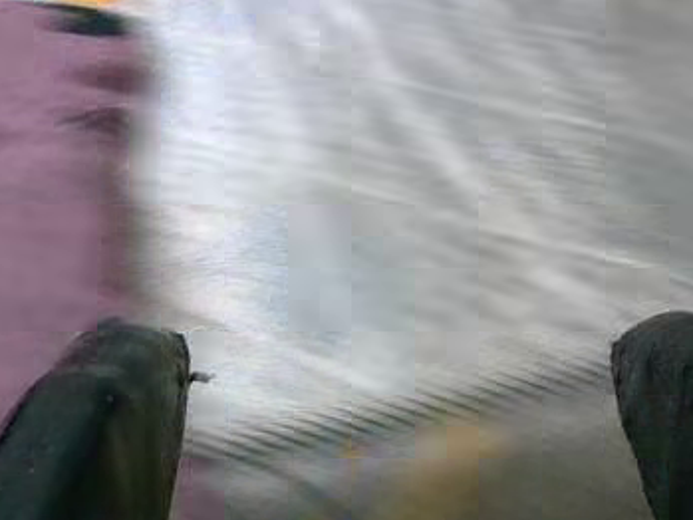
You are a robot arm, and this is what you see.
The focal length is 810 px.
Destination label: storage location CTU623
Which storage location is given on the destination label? The storage location given on the label is CTU623.
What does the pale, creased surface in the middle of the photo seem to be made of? It seems to be made of a soft, wrinkled material such as fabric, although the blur makes this uncertain.
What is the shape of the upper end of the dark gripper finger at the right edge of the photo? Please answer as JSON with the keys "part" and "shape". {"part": "upper end of right gripper finger", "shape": "rounded"}
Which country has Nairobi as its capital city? Kenya
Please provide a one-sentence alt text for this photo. A blurry close view of a pale, creased surface beside a purple area, with two dark gripper fingers at the lower corners.
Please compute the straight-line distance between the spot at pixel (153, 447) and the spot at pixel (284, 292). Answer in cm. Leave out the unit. 20.1
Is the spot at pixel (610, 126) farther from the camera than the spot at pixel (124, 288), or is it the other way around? spot at pixel (610, 126)
